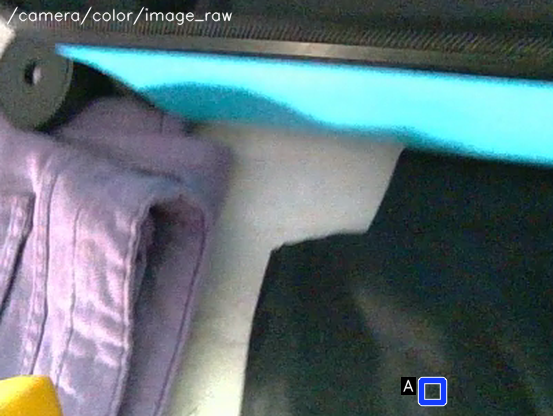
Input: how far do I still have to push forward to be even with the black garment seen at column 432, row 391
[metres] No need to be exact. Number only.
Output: 0.07
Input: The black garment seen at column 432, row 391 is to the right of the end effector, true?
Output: Yes.
